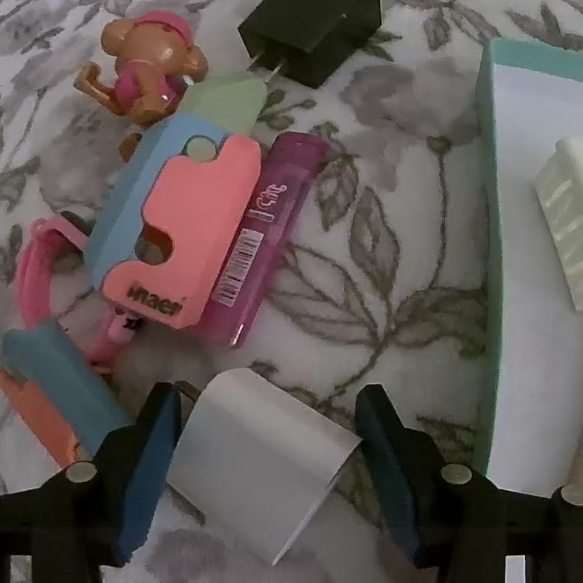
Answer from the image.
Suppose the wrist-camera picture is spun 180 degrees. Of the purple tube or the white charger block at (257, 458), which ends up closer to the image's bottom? The purple tube
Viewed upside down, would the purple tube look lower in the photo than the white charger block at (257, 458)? Yes
